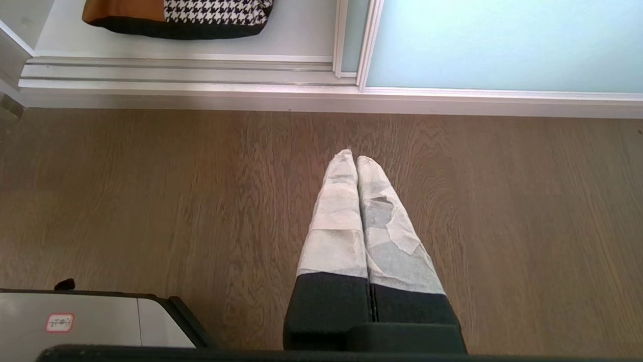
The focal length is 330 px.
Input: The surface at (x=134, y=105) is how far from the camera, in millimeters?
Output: ~832 mm
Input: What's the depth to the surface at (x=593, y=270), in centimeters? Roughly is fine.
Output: ~73 cm
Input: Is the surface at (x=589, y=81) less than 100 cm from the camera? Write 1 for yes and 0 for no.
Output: 1
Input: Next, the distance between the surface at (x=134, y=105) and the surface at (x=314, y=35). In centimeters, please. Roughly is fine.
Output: ~49 cm
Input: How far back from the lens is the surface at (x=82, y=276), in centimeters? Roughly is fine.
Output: ~69 cm
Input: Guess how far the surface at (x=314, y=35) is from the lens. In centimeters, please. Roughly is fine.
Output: ~84 cm
